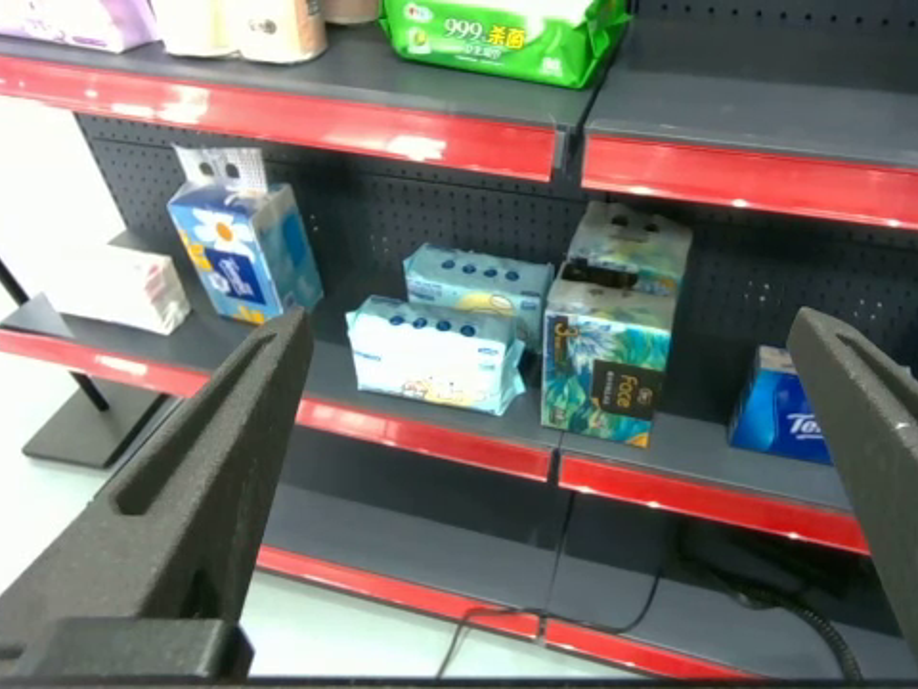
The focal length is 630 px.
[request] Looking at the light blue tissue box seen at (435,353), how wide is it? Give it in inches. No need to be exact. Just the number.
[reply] 5
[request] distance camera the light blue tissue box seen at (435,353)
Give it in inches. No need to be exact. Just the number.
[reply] 29
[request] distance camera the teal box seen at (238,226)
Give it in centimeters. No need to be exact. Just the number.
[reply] 76
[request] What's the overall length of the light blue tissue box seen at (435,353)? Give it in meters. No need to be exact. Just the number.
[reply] 0.20
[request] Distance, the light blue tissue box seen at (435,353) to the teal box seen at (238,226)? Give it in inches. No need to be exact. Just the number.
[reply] 12
